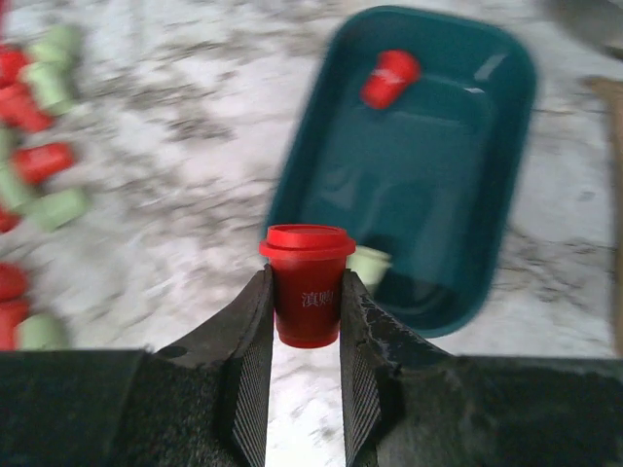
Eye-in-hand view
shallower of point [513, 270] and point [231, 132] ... point [513, 270]
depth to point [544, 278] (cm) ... 31
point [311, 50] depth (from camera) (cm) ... 38
